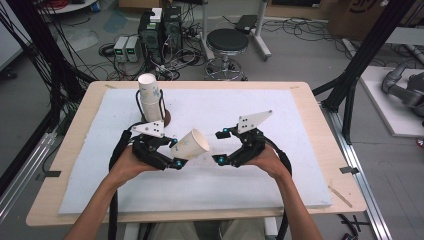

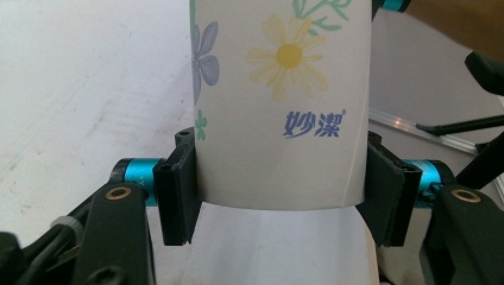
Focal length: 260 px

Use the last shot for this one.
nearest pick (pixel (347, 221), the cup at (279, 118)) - The cup at (279, 118).
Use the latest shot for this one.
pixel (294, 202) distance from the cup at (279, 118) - 2.0cm.
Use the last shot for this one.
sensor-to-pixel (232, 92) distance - 6.0cm.
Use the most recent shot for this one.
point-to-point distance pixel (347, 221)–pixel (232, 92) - 20.4cm.
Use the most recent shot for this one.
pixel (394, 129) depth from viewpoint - 115.9cm.
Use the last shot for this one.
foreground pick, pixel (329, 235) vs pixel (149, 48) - Pixel (329, 235).
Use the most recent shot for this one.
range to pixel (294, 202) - 6.1cm.
